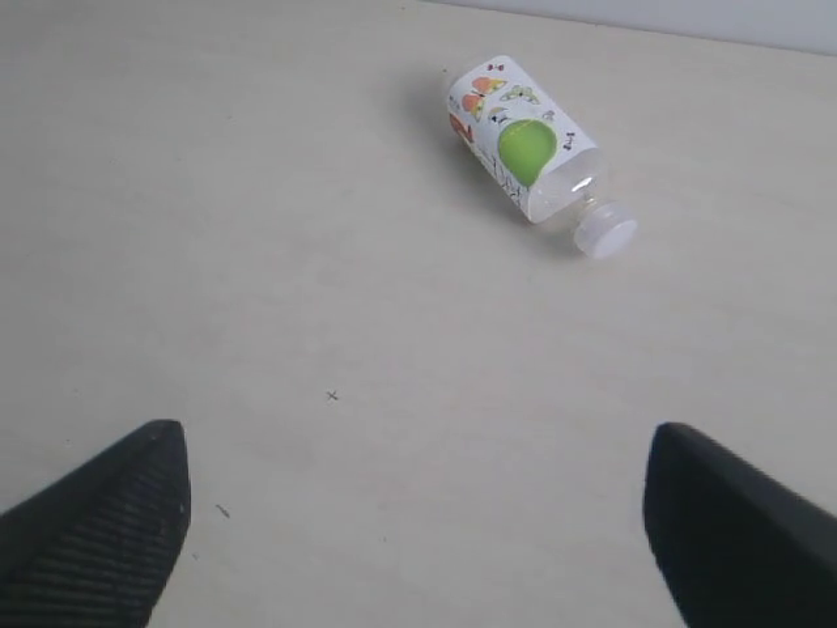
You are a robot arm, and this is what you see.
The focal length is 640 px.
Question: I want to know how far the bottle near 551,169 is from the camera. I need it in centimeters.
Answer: The depth is 45.1 centimeters.

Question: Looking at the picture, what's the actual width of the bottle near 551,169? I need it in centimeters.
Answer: Probably around 6.8 centimeters.

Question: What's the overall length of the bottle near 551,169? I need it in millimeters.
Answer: Best guess, 183 millimeters.

